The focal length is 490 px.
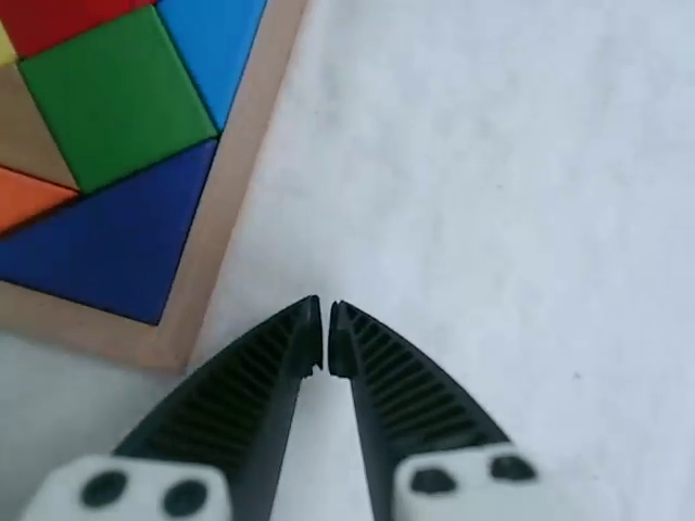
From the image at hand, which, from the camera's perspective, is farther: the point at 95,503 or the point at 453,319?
the point at 453,319

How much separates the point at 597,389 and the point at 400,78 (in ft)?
0.33

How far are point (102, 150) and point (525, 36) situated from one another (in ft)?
0.38

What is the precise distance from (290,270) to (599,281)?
84mm

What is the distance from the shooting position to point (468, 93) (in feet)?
0.44

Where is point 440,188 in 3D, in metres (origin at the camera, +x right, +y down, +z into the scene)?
(0.022, -0.020, 0.133)

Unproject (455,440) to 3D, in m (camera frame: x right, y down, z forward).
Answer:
(0.017, 0.031, 0.086)

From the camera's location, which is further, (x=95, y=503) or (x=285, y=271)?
(x=285, y=271)

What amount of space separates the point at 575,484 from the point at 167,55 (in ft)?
0.49

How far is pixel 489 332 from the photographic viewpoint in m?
0.13

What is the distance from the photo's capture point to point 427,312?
5.13 inches

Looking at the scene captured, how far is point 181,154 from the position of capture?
12.0 cm

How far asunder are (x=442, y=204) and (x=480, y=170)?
1.4 centimetres

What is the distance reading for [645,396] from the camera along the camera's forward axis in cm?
13.2

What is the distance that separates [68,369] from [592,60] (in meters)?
0.16

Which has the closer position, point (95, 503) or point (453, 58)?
point (95, 503)

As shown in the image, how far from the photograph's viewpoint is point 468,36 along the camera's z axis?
0.14 m

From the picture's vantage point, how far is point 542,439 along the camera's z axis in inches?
5.10

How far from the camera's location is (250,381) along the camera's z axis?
0.326ft

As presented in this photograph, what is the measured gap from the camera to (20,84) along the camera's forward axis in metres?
0.12

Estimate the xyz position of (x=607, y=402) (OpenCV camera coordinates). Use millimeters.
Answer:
(66, 38, 131)
